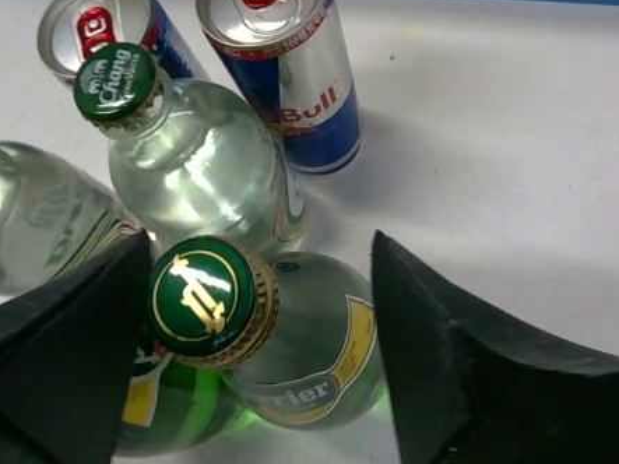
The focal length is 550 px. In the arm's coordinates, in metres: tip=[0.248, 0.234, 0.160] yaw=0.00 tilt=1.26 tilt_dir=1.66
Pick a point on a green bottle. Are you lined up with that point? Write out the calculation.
Green bottle: at (231, 323)
Where the gripper would land if lowered vertically: (258, 249)
Gap right in the picture ≈ 0.002 m
Gap up in the picture ≈ -0.022 m
Picture right, in the arm's axes = (cos(yaw), sin(yaw)) = (cos(0.00), sin(0.00)) = (1.000, 0.000)
Picture up, in the arm's axes = (-sin(yaw), cos(yaw)) = (0.000, 1.000)
Move = gap right × picture right + gap up × picture up = 0.002 × (1.000, 0.000) + (-0.022) × (0.000, 1.000) = (0.002, -0.022) m
Goal = tip + move = (0.248, 0.234) + (0.002, -0.022) = (0.250, 0.212) m
Distance to move = √(0.002² + (-0.022)²) = 0.022 m
Lined up (within 0.02 m)? 0.022 ≥ 0.02, so no
